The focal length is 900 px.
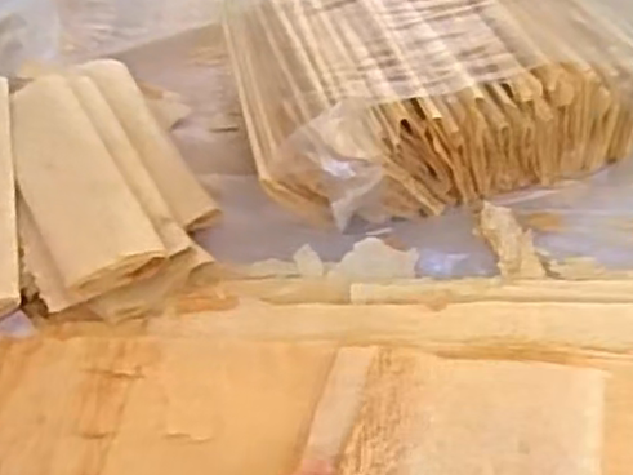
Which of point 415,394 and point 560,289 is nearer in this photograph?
point 415,394

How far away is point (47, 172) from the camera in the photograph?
0.830 meters

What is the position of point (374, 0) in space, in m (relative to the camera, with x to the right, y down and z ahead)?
(0.058, -0.231, 0.878)

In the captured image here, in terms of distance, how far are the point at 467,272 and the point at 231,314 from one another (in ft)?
0.683

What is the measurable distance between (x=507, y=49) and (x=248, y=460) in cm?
44.1

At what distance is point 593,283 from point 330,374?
253 mm

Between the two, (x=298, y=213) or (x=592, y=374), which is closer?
(x=592, y=374)

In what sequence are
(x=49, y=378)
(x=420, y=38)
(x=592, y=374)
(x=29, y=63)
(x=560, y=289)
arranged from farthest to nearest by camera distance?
(x=29, y=63), (x=420, y=38), (x=560, y=289), (x=49, y=378), (x=592, y=374)

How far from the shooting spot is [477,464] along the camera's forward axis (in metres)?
0.596

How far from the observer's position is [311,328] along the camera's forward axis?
2.342 ft

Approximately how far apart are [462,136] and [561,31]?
6.20 inches

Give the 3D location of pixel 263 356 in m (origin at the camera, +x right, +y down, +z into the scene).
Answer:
(-0.040, 0.092, 0.693)

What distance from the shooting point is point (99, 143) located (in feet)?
2.785

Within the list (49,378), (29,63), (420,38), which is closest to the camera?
(49,378)

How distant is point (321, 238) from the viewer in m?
0.808

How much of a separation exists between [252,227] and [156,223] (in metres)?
0.084

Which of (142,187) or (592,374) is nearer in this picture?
(592,374)

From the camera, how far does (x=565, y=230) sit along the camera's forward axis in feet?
2.649

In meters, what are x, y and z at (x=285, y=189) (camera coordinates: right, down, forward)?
(-0.026, -0.042, 0.781)

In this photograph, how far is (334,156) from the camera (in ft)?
2.274

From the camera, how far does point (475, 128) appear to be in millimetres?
784

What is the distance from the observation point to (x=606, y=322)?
704 millimetres

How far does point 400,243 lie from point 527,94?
6.82 inches
